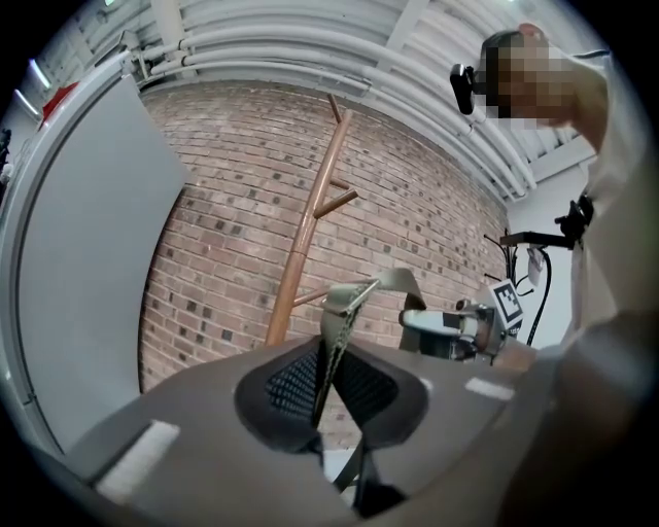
What is the distance between the camera and pixel column 339, row 327? Give it in inches.
=> It's 3.4 in away.
Camera distance of pixel column 248, row 175? Give it in inches.
=> Maybe 24.0 in.
Pixel column 233, row 306 vs pixel column 350, row 241, which is nearer the lens?
=> Pixel column 233, row 306 is closer to the camera.
